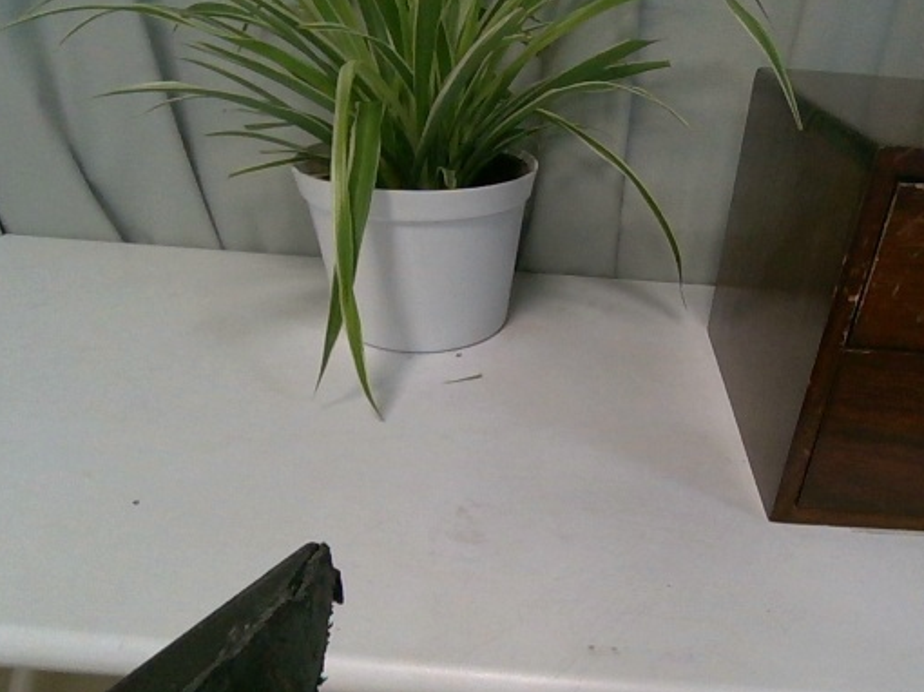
Operator: How far across, left or right, is the plant pot at pixel 437,263 from the jaws?
Robot: 9.6 cm to the left
Operator: If the gripper moves 18 cm in the direction it points, is it still short of the plant pot at pixel 437,263, or not?
Robot: yes
